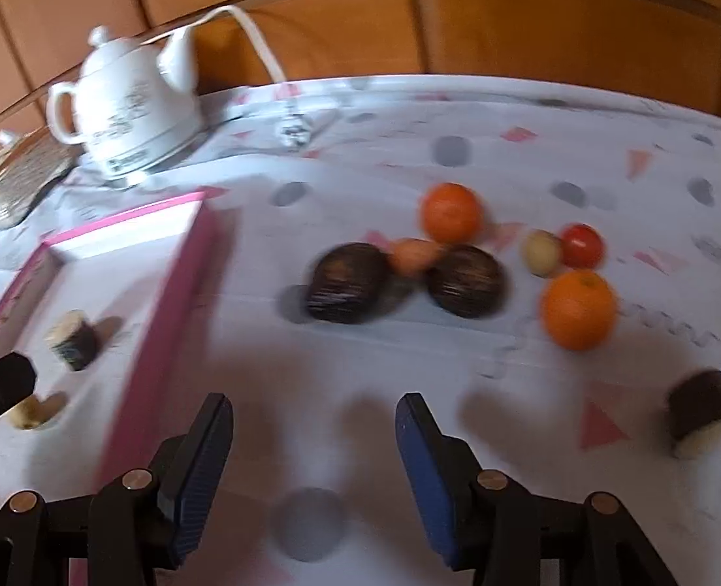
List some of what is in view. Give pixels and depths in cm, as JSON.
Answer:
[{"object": "tomato", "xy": [581, 245], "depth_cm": 20.6}, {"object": "tray", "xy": [166, 309], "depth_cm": 20.0}]

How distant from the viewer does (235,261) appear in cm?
25.3

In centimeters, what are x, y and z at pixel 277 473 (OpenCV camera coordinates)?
(-3.3, 7.5, 15.2)

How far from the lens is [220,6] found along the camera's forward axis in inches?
15.64

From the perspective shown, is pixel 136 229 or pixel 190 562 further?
pixel 136 229

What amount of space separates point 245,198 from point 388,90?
218 millimetres

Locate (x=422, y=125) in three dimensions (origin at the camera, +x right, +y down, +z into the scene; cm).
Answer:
(6.3, -16.1, 36.3)

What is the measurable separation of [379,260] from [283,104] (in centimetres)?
33.3

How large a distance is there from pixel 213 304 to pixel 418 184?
6.67 inches

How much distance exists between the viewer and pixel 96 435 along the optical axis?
168 millimetres

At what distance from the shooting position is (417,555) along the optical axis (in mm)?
123

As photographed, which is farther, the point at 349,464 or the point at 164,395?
the point at 164,395

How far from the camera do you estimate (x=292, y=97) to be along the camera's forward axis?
428 millimetres

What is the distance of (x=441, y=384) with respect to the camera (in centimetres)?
17.6

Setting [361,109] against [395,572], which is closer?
[395,572]

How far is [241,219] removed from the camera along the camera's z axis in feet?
0.944

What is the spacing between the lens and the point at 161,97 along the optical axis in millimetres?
364

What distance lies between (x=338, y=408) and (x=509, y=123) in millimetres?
320
